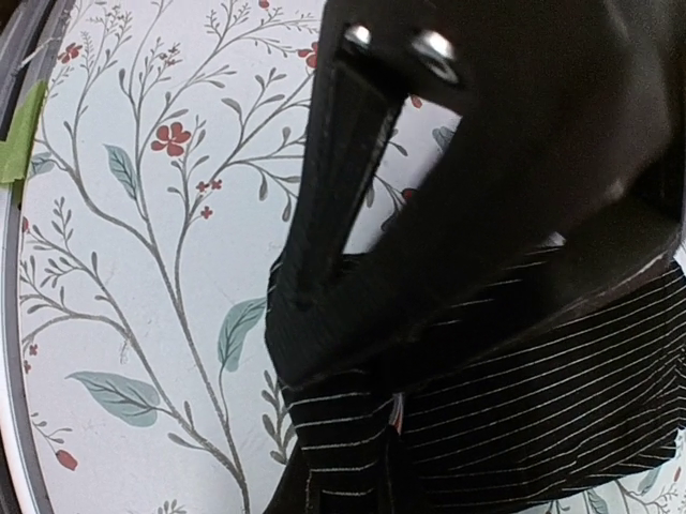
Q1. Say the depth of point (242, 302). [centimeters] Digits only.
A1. 11.1

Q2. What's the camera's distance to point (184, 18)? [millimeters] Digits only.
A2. 147

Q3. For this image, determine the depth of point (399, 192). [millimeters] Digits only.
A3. 135

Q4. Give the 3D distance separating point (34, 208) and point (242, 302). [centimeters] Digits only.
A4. 9.3

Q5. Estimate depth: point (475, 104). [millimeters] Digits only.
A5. 32

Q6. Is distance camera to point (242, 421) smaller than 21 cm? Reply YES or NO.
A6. YES.

